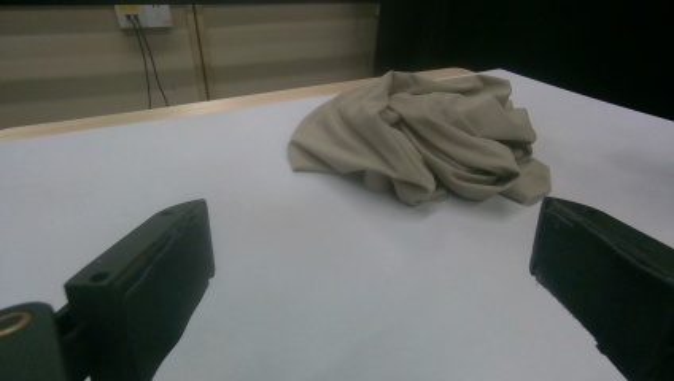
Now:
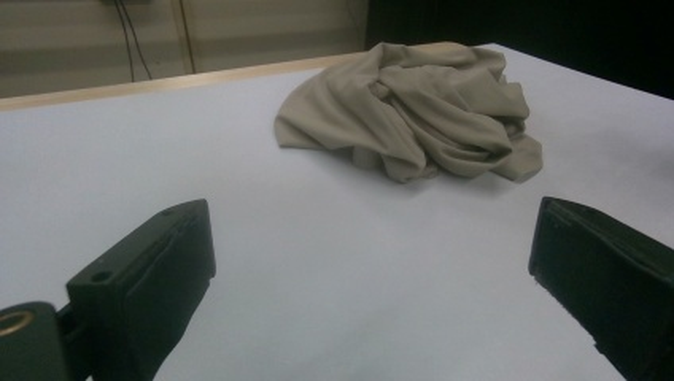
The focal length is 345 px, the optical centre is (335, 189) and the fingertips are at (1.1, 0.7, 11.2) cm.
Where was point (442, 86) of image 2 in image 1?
[450, 112]
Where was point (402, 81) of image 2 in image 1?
[412, 108]
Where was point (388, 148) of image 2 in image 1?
[398, 172]
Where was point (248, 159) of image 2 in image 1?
[262, 182]
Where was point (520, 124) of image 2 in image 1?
[527, 148]
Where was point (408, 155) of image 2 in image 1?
[418, 179]
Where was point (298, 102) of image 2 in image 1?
[310, 127]
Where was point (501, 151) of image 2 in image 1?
[509, 175]
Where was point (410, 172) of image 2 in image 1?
[420, 195]
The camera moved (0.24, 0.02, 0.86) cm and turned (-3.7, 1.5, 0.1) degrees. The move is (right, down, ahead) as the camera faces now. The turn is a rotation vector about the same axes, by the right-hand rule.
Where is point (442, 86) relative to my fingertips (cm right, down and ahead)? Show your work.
In image 1: (450, 112)
Lens distortion: small
Corrected for the turn = (450, 112) rotated by (3.7, -1.5, -0.1) degrees = (442, 89)
Disparity in y = 89 - 86 = 3 px, too small to triangulate
Depth ≈ 29.4 cm
Right of the camera = (x - centre x) · depth / focal length = (442 - 335) · 29.4 / 345 = 9.1 cm
Down from the camera = (y - centre y) · depth / focal length = (86 - 189) · 29.4 / 345 = -8.8 cm
From the fingertips = (right, down, depth) - fingertips = (9.1, -8.8, 29.4) - (1.1, 0.7, 11.2) = (8.0, -9.5, 18.2) cm
Is that point where the fingertips would close? no
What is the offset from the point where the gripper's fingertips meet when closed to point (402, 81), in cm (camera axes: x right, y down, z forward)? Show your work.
In image 1: (412, 108)
Lens distortion: small
Corrected for the turn = (412, 108) rotated by (3.7, -1.5, -0.1) degrees = (404, 84)
Disparity in y = 84 - 81 = 3 px, too small to triangulate
Depth ≈ 29.5 cm
Right of the camera = (x - centre x) · depth / focal length = (402 - 335) · 29.5 / 345 = 5.7 cm
Down from the camera = (y - centre y) · depth / focal length = (81 - 189) · 29.5 / 345 = -9.2 cm
From the fingertips = (right, down, depth) - fingertips = (5.7, -9.2, 29.5) - (1.1, 0.7, 11.2) = (4.6, -9.9, 18.3) cm
Is that point where the fingertips would close? no
